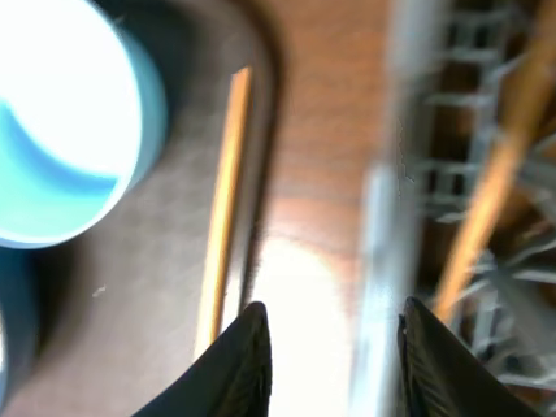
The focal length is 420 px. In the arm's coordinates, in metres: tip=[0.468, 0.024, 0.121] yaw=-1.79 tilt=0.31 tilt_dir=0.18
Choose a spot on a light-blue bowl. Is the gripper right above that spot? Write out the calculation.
Light-blue bowl: at (40, 105)
Going straight down, the gripper lands at: (359, 212)
Gap right in the picture ≈ -0.173 m
Gap up in the picture ≈ 0.055 m
Picture right, in the arm's axes = (cos(yaw), sin(yaw)) = (cos(-1.79), sin(-1.79)) = (-0.217, -0.976)
Picture up, in the arm's axes = (-sin(yaw), cos(yaw)) = (0.976, -0.217)
Move = gap right × picture right + gap up × picture up = -0.173 × (-0.217, -0.976) + 0.055 × (0.976, -0.217) = (0.091, 0.157) m
Target = tip + move = (0.468, 0.024) + (0.091, 0.157) = (0.559, 0.181) m
Distance to move = √(0.091² + 0.157²) = 0.181 m
Lined up (within 0.02 m)? 0.181 ≥ 0.02, so no
